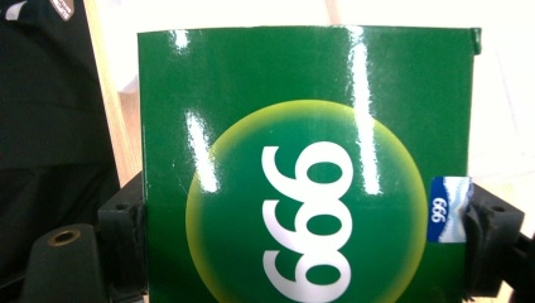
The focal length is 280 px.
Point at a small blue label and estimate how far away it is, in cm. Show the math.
Pixel: (451, 196)
Edge pixels: (447, 241), (451, 177)
Size in the image = √((451 − 447)² + (241 − 177)²) = 64 px
True size ≈ 1.6 cm
Depth = focal length × true size / size in the image = 280 × 1.6 / 64 = 7.0 cm
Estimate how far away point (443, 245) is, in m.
0.07
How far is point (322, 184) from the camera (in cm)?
6.4
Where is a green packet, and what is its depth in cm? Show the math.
Pixel: (305, 119)
Edge pixels: (144, 165), (466, 163)
Size in the image = √((466 − 144)² + (165 − 163)²) = 322 px
True size ≈ 7.7 cm
Depth = focal length × true size / size in the image = 280 × 7.7 / 322 = 6.7 cm
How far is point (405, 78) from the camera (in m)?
0.06
